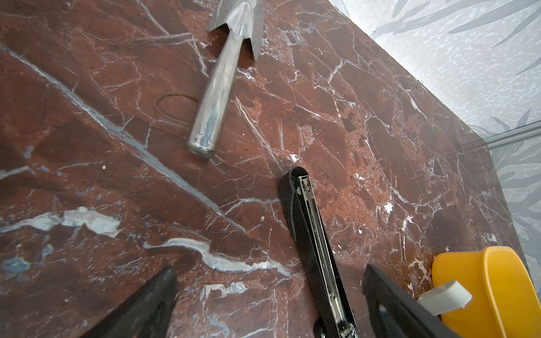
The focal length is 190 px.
Which direction, left or right, should a viewer glance to move from the marble seen at (115,207) over to the trowel seen at (239,13) in this picture?
Right.

In a horizontally flipped, selfie-style version of this photo, is the marble seen at (115,207) on the left or right?
Right.

